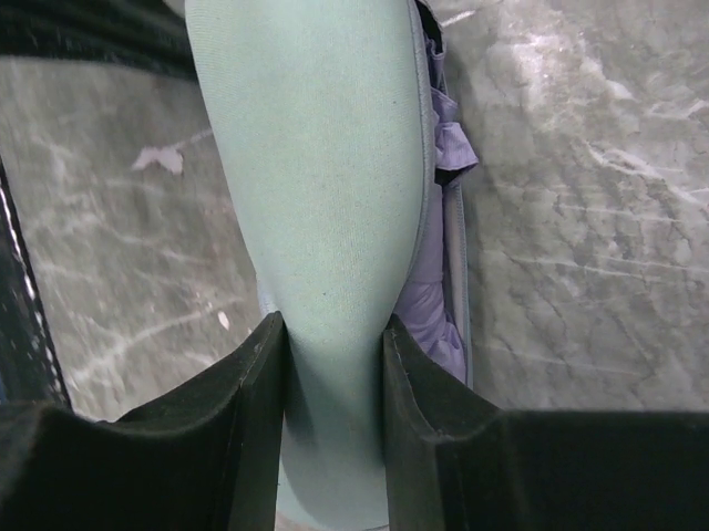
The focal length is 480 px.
the spot at column 100, row 125 z distance from camera (centimeters): 24.4
the spot at column 388, row 308 range from camera (centimeters): 13.0
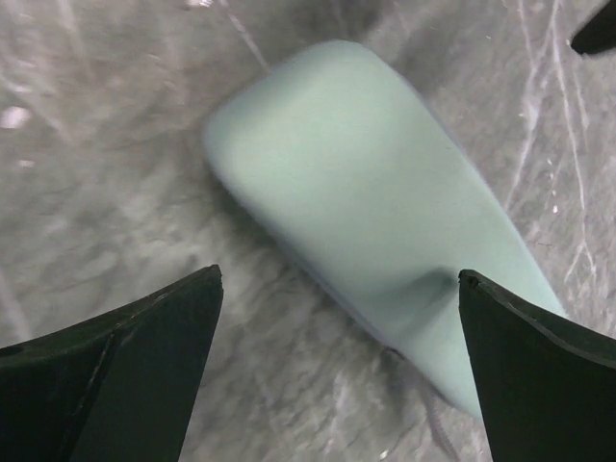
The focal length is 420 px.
the spot at column 156, row 395 z distance from camera (centimeters): 10.7
the spot at column 191, row 88 range from camera (centimeters): 16.8
